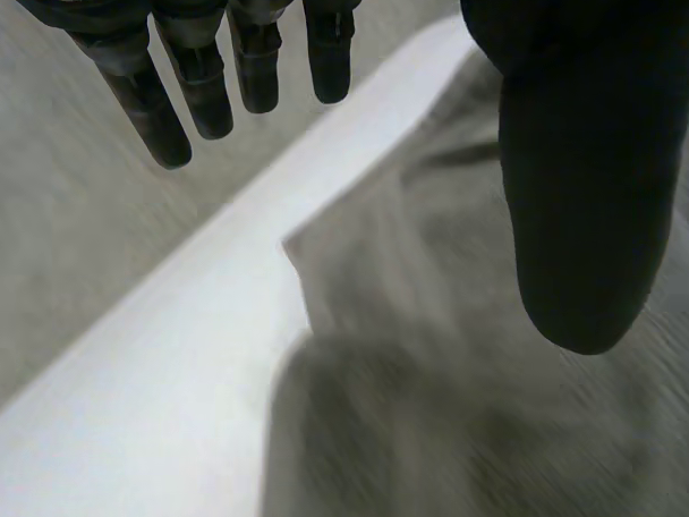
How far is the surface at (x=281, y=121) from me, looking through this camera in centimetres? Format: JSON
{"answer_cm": 79.1}
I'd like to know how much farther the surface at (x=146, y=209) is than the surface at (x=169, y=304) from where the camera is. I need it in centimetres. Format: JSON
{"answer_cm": 13.2}
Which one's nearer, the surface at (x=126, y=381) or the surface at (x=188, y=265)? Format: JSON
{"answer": "surface at (x=126, y=381)"}
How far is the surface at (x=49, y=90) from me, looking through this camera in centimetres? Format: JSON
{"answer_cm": 59.1}
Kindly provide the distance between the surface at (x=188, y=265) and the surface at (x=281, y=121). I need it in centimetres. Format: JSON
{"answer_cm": 32.4}
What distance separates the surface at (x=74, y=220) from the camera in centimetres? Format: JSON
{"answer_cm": 62.8}
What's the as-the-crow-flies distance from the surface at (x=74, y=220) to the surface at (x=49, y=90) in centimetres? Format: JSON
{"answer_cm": 17.6}
